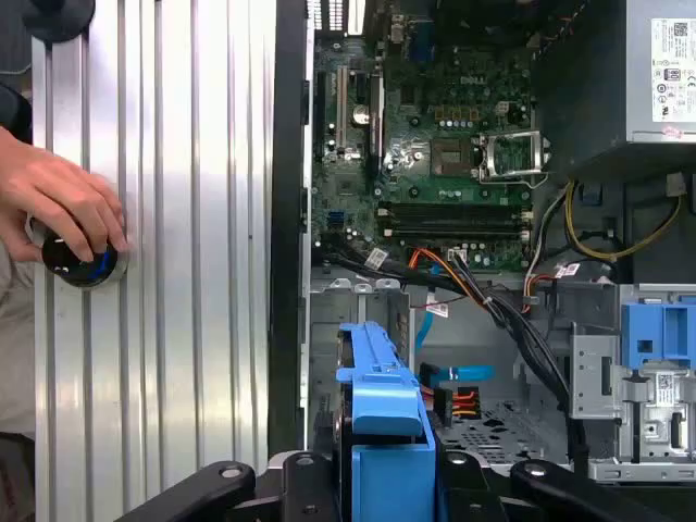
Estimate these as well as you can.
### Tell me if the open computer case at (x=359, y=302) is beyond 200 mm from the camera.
yes

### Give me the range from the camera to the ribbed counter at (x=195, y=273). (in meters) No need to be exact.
0.47 m

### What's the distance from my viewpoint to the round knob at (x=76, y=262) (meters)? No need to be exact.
0.42 m

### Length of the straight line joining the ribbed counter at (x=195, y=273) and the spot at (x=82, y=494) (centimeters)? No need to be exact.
27 cm

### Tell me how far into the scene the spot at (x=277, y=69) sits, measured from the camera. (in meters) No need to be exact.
0.30 m

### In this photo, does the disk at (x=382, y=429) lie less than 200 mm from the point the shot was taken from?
yes

